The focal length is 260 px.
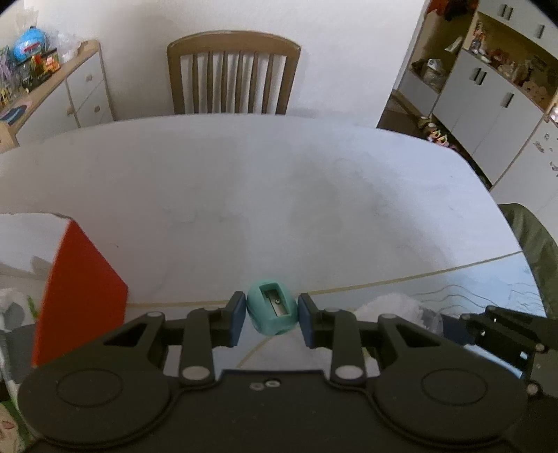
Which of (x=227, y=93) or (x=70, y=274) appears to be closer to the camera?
(x=70, y=274)

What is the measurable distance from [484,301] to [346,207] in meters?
0.235

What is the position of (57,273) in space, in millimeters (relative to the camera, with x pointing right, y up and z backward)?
(-119, -20, -105)

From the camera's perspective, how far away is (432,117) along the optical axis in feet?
6.533

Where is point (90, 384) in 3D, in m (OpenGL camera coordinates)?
(-0.046, -0.037, -0.045)

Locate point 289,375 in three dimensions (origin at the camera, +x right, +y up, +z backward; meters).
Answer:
(0.004, -0.035, -0.059)

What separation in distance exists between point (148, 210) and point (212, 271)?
0.346ft

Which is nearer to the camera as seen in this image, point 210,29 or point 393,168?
point 393,168

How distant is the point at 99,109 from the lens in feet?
2.370

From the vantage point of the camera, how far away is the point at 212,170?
0.309 metres

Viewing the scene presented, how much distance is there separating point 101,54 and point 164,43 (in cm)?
25.9

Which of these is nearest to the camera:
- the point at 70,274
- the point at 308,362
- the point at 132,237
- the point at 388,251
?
the point at 70,274

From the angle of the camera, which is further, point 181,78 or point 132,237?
point 181,78

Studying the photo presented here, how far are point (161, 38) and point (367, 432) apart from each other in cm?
108.7

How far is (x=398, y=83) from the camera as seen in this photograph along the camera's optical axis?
230.3cm

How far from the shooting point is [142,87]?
32.42 inches

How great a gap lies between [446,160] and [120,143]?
58.8cm

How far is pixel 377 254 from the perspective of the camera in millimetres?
274

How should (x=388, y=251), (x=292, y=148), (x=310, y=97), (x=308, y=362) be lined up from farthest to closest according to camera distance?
(x=310, y=97), (x=292, y=148), (x=388, y=251), (x=308, y=362)

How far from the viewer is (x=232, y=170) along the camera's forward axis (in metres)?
0.312

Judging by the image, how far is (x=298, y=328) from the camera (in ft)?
0.715

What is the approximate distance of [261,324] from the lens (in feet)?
0.433

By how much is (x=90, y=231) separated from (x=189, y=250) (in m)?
0.124
